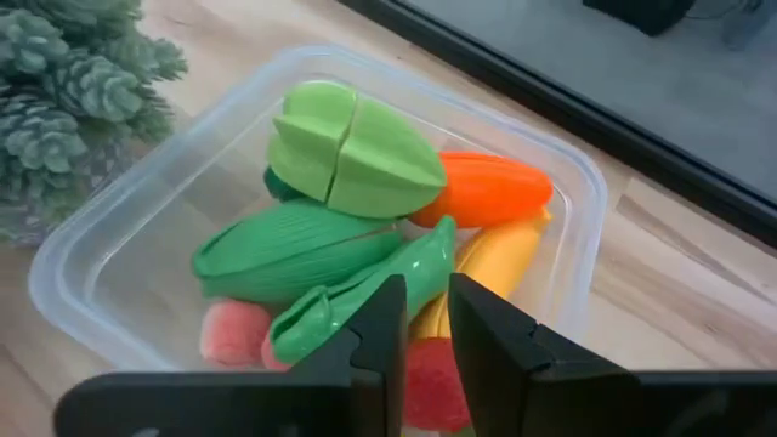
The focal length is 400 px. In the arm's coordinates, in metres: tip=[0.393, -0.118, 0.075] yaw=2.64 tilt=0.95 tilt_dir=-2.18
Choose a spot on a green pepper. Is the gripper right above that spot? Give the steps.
Green pepper: at (346, 153)
Going straight down, the gripper lands at: (385, 367)
Offset right in the image ≈ -0.026 m
Offset up in the image ≈ 0.063 m
Image right, in the arm's axes = (cos(yaw), sin(yaw)) = (cos(2.64), sin(2.64)) = (-0.877, 0.481)
Image up, in the arm's axes = (-sin(yaw), cos(yaw)) = (-0.481, -0.877)
Move = offset right × image right + offset up × image up = -0.026 × (-0.877, 0.481) + 0.063 × (-0.481, -0.877) = (-0.008, -0.068) m
Goal = tip + move = (0.393, -0.118) + (-0.008, -0.068) = (0.385, -0.186) m
Distance to move = √((-0.008)² + (-0.068)²) = 0.068 m
Lined up (within 0.02 m)? 0.068 ≥ 0.02, so no
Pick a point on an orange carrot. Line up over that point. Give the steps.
Orange carrot: at (493, 193)
Going straight down, the gripper lands at: (385, 367)
Offset right in the image ≈ 0.041 m
Offset up in the image ≈ 0.063 m
Image right, in the arm's axes = (cos(yaw), sin(yaw)) = (cos(2.64), sin(2.64)) = (-0.877, 0.481)
Image up, in the arm's axes = (-sin(yaw), cos(yaw)) = (-0.481, -0.877)
Move = offset right × image right + offset up × image up = 0.041 × (-0.877, 0.481) + 0.063 × (-0.481, -0.877) = (-0.066, -0.036) m
Goal = tip + move = (0.393, -0.118) + (-0.066, -0.036) = (0.327, -0.154) m
Distance to move = √((-0.066)² + (-0.036)²) = 0.075 m
Already lined up (within 0.02 m)? 0.075 ≥ 0.02, so no
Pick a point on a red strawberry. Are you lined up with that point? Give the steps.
Red strawberry: at (432, 382)
Going straight down, the gripper lands at: (385, 367)
Offset right in the image ≈ 0.010 m
Offset up in the image ≈ -0.016 m
Image right, in the arm's axes = (cos(yaw), sin(yaw)) = (cos(2.64), sin(2.64)) = (-0.877, 0.481)
Image up, in the arm's axes = (-sin(yaw), cos(yaw)) = (-0.481, -0.877)
Move = offset right × image right + offset up × image up = 0.010 × (-0.877, 0.481) + (-0.016) × (-0.481, -0.877) = (-0.001, 0.019) m
Goal = tip + move = (0.393, -0.118) + (-0.001, 0.019) = (0.392, -0.099) m
Distance to move = √((-0.001)² + 0.019²) = 0.019 m
Lined up (within 0.02 m)? 0.019 < 0.02, so yes
